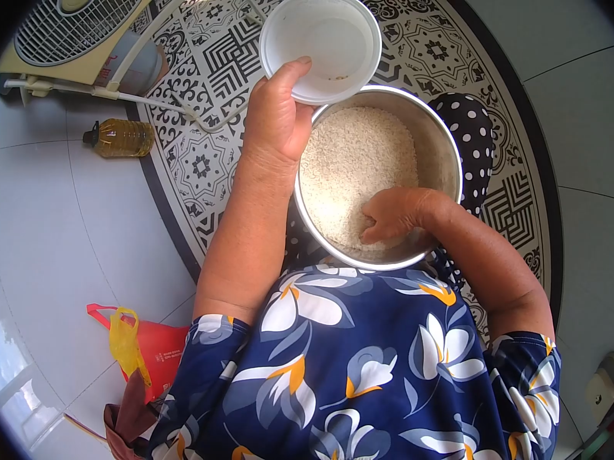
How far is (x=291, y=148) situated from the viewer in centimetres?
22.3

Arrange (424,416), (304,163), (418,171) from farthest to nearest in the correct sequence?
(418,171) > (304,163) > (424,416)

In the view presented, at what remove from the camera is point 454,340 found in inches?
7.40

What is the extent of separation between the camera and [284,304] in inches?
9.07

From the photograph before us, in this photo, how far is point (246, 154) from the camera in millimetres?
211

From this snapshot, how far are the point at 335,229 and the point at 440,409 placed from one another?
0.282m

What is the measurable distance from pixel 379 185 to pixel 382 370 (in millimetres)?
292

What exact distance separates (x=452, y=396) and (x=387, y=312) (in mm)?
112

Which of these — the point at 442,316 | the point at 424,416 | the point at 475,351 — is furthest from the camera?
the point at 442,316

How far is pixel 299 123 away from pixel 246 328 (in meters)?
0.225

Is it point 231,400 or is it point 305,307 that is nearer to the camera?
point 231,400

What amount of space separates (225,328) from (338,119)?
0.988ft

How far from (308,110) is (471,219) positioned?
0.229 metres

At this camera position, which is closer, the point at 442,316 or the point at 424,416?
the point at 424,416

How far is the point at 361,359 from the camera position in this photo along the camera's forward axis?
0.191 meters

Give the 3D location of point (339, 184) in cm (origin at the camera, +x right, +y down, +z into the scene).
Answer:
(4.8, -6.7, 34.6)

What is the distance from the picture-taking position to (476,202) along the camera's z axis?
0.312 m

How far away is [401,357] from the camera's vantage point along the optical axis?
0.185 meters

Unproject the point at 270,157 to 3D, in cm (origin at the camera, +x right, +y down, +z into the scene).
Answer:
(-3.5, -6.7, 21.3)

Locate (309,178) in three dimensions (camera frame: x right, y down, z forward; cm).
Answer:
(0.3, -7.4, 33.4)

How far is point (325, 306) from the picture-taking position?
22.5 cm

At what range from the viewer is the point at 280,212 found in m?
0.250

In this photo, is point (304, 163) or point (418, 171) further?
point (418, 171)
